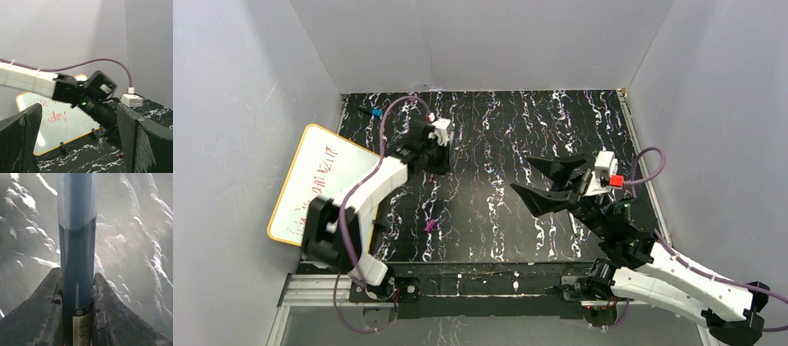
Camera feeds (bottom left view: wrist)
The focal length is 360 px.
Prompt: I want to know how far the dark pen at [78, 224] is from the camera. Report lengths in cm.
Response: Roughly 9 centimetres.

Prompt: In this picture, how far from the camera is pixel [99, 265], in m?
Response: Approximately 0.26 metres.

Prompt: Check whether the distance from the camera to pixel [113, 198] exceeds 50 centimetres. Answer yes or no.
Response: No.

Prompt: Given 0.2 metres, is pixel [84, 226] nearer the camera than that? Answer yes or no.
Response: Yes.

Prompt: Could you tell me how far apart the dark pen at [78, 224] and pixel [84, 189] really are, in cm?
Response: 1 centimetre

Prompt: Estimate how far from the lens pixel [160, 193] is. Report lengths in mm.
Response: About 262 millimetres.

